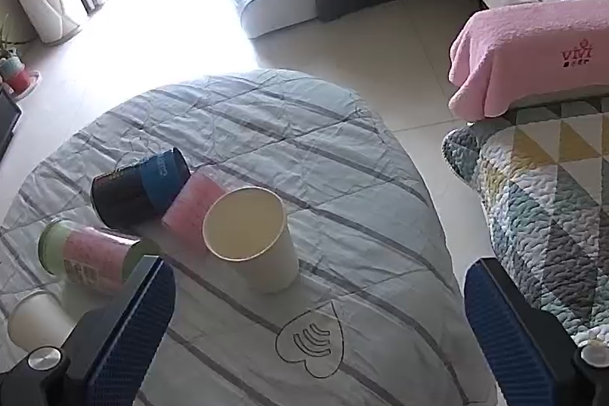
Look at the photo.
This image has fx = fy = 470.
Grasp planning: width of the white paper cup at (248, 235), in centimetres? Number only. 6.8
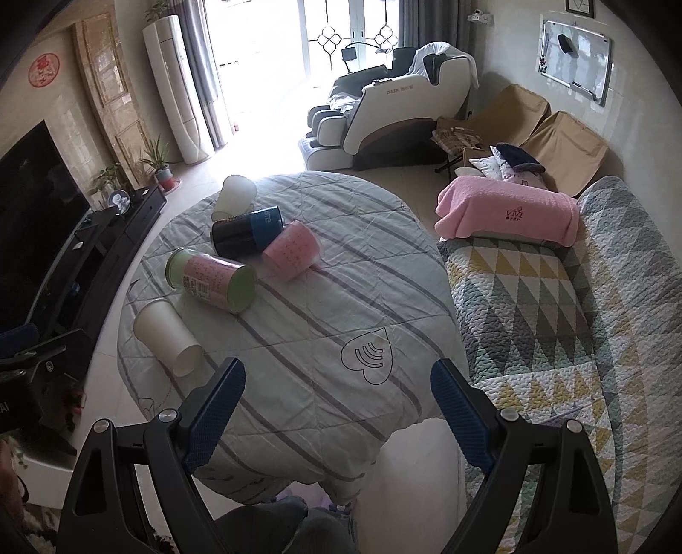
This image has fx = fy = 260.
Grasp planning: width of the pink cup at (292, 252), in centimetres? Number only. 7.3
